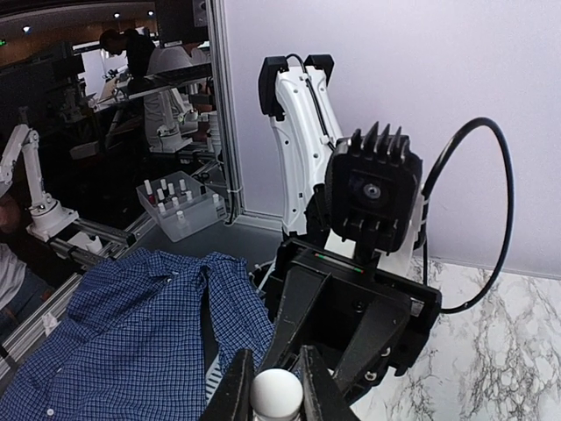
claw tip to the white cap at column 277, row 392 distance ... 0.027 metres
